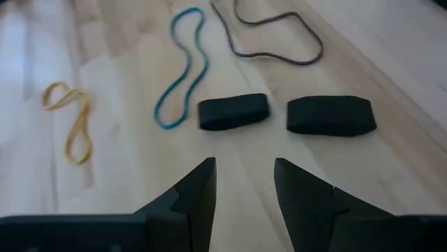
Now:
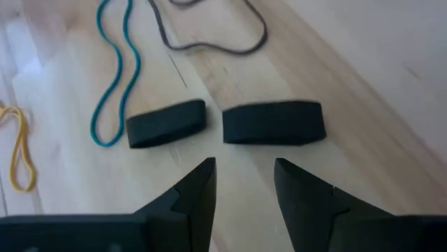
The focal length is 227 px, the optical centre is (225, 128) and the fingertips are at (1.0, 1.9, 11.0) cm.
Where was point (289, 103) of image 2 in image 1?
[343, 97]
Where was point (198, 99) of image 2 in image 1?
[261, 93]
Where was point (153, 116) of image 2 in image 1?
[221, 102]
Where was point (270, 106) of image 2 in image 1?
[327, 98]
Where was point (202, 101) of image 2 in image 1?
[264, 95]
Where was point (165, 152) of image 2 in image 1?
[226, 137]
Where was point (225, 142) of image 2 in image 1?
[286, 128]
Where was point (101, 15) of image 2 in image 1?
[174, 26]
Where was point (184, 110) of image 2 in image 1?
[249, 100]
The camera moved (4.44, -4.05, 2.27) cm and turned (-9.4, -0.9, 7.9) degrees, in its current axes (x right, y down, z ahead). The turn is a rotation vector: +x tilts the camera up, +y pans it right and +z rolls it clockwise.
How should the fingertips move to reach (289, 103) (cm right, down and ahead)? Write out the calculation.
Match in image 1: (343, 97)
Lens distortion: small
Without the rotation = (343, 97) rotated by (9.4, 0.9, -7.9) degrees = (344, 40)
Parallax in y = 40 − 103 = -63 px
Pixels from centre = 40 − 128 = -88 px
Depth = (focal length × move down − pixels from centre × move ahead) / parallax = (227 × (-4.05) − (-88) × 2.27) / (-63) = (-919.35 − (-199.76)) / (-63) = -719.59 / (-63) = 11.4 cm
Right of the camera = (x − centre x) × depth / focal length = (289 − 225) × 11.4 / 227 = 3.2 cm
Down from the camera = (y − centre y) × depth / focal length = (103 − 128) × 11.4 / 227 = -1.3 cm
From the fingertips = (right, down, depth) − fingertips = (3.2, -1.3, 11.4) − (1.0, 1.9, 11.0) = (2.2, -3.2, 0.4) cm
Between the fingers? no
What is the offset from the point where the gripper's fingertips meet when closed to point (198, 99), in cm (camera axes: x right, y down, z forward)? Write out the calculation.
Match in image 1: (261, 93)
Lens distortion: small
Without the rotation = (261, 93) rotated by (9.4, 0.9, -7.9) degrees = (258, 48)
Parallax in x = 258 − 198 = 60 px
Pixels from centre = 258 − 225 = 33 px
Depth = (focal length × move right − pixels from centre × move ahead) / parallax = (227 × 4.44 − 33 × 2.27) / 60 = (1007.88 − 74.91) / 60 = 932.97 / 60 = 15.5 cm
Right of the camera = (x − centre x) × depth / focal length = (198 − 225) × 15.5 / 227 = -1.8 cm
Down from the camera = (y − centre y) × depth / focal length = (99 − 128) × 15.5 / 227 = -2.0 cm
From the fingertips = (right, down, depth) − fingertips = (-1.8, -2.0, 15.5) − (1.0, 1.9, 11.0) = (-2.8, -3.9, 4.5) cm
Between the fingers? no
